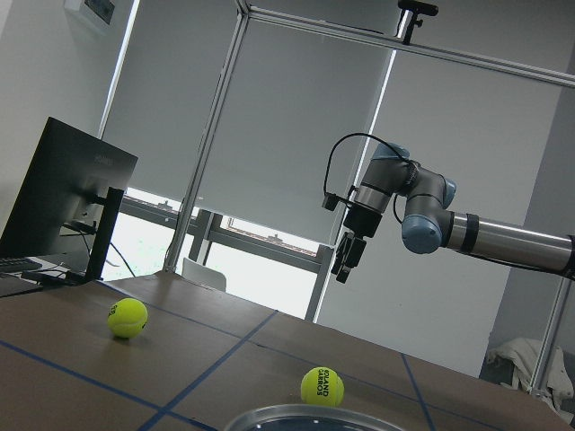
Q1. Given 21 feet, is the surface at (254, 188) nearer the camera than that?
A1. Yes

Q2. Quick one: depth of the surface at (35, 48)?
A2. 6.8 feet

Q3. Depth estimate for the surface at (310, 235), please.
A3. 8.5 feet

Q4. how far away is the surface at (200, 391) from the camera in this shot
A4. 2.0 feet

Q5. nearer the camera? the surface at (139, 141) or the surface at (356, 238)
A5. The surface at (356, 238)

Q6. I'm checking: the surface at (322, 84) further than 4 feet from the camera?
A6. Yes

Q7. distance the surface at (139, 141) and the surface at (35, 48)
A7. 2.7 feet

